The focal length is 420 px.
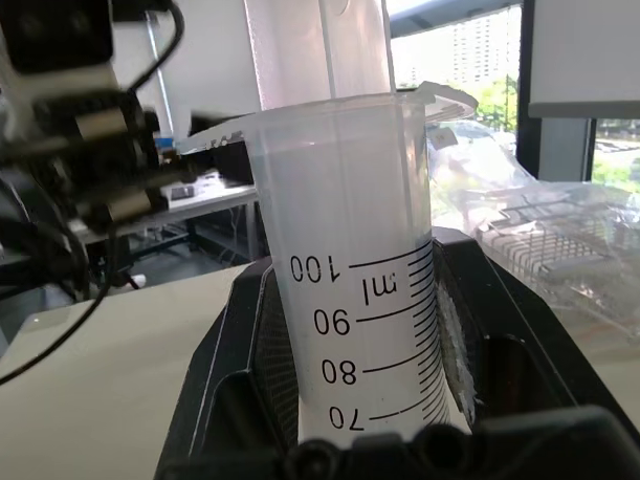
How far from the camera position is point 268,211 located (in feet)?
0.26

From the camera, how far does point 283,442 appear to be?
0.07 m

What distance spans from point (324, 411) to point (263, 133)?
56mm

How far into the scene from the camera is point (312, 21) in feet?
0.23

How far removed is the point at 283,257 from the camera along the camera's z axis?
0.08m

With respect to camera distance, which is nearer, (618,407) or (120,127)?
(618,407)

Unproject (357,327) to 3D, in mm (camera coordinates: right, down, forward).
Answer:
(7, 16, 76)

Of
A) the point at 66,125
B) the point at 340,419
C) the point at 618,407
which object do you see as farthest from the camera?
the point at 66,125

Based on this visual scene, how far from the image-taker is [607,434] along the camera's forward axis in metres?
0.05

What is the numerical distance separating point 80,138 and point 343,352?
13.8cm

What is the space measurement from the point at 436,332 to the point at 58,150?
152 millimetres

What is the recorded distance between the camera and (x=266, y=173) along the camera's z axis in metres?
0.07

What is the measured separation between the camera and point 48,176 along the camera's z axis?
159 mm

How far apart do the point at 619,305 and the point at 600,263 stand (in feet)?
0.13

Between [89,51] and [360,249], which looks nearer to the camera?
[360,249]

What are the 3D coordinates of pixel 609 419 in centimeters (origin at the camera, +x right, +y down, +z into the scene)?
(3.9, 2.4, 5.5)

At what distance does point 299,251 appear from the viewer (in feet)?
0.25

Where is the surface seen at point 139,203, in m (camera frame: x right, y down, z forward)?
(-0.080, -0.016, 0.182)

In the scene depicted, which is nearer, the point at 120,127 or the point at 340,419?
the point at 340,419

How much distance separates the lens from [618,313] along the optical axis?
0.35m

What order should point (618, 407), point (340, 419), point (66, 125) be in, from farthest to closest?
point (66, 125), point (340, 419), point (618, 407)

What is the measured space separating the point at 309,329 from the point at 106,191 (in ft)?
0.43

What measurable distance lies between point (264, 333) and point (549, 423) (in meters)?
0.04
